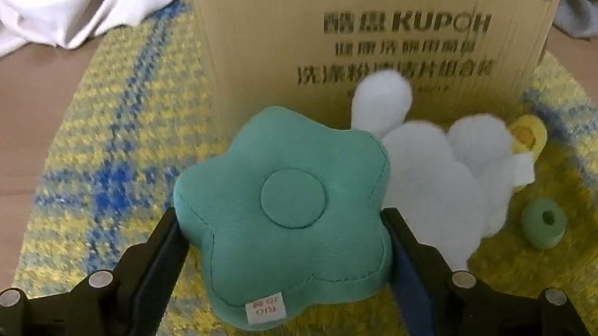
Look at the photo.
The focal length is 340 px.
depth to the teal star cushion at <285, 220> ... 9.9 centimetres
the teal star cushion at <285, 220> grip opening ... 6.8 centimetres
the white plush rabbit at <440, 170> observed depth ... 14.5 centimetres
